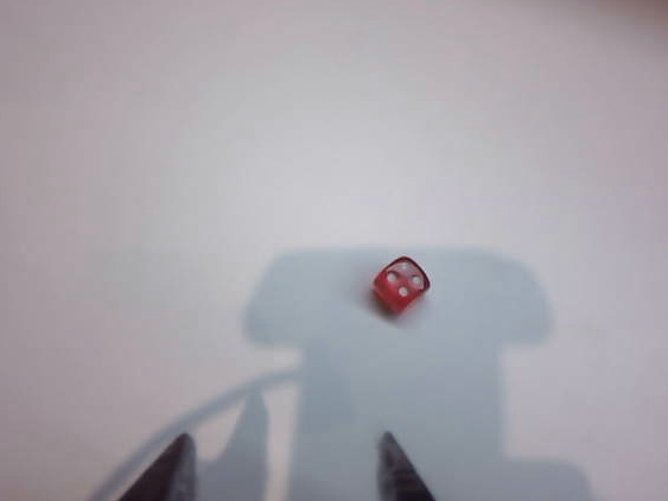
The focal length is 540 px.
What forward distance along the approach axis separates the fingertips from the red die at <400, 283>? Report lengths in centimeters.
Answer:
5.6
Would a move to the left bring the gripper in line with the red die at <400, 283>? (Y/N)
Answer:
N
